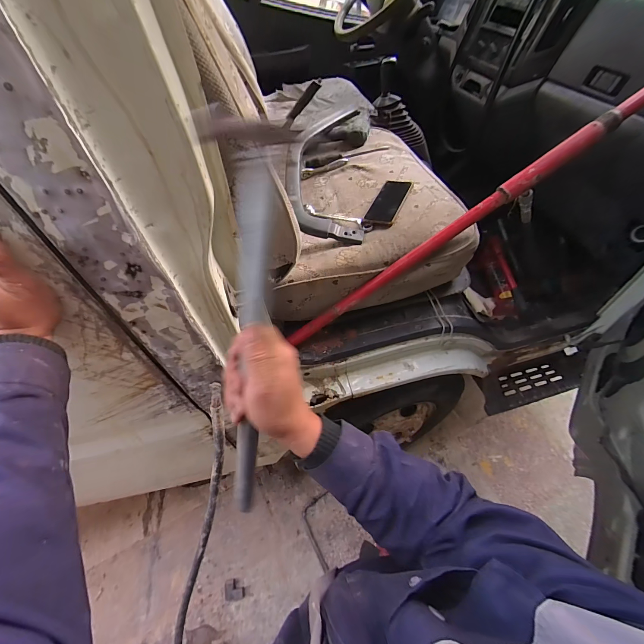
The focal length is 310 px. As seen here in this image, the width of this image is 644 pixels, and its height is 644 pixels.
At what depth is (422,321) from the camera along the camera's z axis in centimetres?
80.9

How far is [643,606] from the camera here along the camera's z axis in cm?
21.8

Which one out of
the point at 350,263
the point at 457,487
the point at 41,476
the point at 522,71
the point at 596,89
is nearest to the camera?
the point at 41,476

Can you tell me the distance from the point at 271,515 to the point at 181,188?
145.1 cm

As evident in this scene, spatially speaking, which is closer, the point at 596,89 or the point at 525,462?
the point at 596,89

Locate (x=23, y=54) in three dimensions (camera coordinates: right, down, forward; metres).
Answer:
(-0.212, -0.189, 0.212)

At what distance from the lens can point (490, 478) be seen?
4.609 feet

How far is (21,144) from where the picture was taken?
0.237 metres

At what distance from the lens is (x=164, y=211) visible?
340mm

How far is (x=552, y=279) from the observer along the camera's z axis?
1.134m

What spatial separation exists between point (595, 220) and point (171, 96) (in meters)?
1.123

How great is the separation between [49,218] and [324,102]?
133.6 cm

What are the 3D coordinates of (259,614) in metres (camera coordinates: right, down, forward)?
(-0.249, 1.154, 1.194)

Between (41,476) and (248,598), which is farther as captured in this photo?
(248,598)

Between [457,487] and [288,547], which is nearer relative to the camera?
[457,487]

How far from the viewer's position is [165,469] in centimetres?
93.1

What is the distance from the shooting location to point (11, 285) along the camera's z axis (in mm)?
283

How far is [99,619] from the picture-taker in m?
1.242

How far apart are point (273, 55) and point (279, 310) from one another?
1.460 meters

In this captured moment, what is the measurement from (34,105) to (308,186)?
0.732 meters

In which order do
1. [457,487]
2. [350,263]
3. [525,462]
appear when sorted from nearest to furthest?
1. [457,487]
2. [350,263]
3. [525,462]

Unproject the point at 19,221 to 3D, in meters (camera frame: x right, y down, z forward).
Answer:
(-0.279, -0.092, 0.274)

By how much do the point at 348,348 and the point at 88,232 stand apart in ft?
1.943
